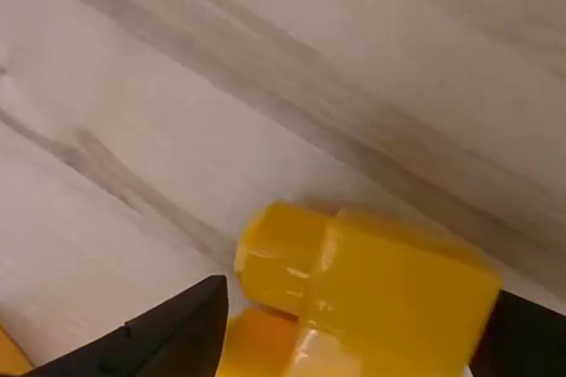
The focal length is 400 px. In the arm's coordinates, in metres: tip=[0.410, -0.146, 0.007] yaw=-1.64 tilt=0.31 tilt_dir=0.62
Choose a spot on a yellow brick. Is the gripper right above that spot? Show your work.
Yellow brick: pixel (374, 315)
Where the gripper would land: (345, 297)
Offset right in the picture ≈ 0.009 m
Offset up in the picture ≈ 0.003 m
Picture right, in the arm's axes = (cos(yaw), sin(yaw)) = (cos(-1.64), sin(-1.64)) = (-0.069, -0.998)
Picture up, in the arm's axes = (-sin(yaw), cos(yaw)) = (0.998, -0.069)
Move = offset right · picture right + offset up · picture up = 0.009 · (-0.069, -0.998) + 0.003 · (0.998, -0.069) = (0.002, -0.009) m
Goal = tip + move = (0.410, -0.146) + (0.002, -0.009) = (0.412, -0.155) m
Distance to move = √(0.002² + (-0.009)²) = 0.009 m
Lined up (within 0.02 m)? 0.009 < 0.02, so yes
